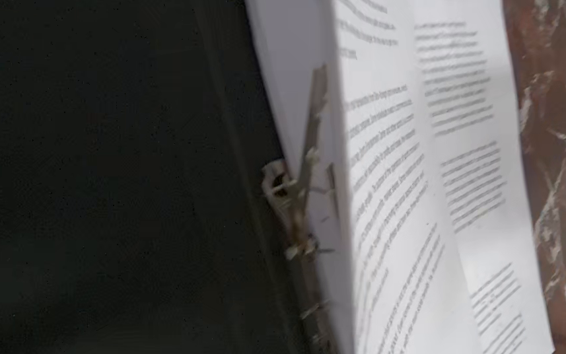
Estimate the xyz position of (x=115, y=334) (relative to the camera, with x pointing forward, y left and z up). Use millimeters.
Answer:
(144, 49, -46)

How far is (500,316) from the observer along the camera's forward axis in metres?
0.28

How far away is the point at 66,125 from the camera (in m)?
0.14

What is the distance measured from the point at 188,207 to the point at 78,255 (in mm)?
35

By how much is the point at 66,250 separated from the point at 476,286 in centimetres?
22.2

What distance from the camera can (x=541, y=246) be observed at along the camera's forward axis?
1.073 ft

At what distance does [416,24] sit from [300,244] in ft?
0.44

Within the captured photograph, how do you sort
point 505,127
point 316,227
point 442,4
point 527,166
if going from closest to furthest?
point 316,227 < point 442,4 < point 505,127 < point 527,166

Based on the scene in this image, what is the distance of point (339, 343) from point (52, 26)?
14.1 cm

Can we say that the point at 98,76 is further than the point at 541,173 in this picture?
No

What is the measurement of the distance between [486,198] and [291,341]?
16.8 cm

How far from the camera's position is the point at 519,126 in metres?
0.32

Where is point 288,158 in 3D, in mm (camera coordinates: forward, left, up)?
(182, -4, 6)

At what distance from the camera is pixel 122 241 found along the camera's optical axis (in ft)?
0.49

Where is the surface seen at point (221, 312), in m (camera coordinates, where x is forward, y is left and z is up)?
(0.163, 0.021, -0.046)

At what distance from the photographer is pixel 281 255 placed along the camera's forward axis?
18.0 centimetres

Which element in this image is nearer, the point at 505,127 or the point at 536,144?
the point at 505,127

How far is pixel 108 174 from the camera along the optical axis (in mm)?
149

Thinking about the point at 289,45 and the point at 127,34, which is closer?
the point at 127,34

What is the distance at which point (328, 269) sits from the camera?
177 mm

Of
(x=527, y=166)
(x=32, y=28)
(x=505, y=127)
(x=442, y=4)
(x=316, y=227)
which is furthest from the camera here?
(x=527, y=166)

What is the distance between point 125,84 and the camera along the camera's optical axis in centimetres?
15.4
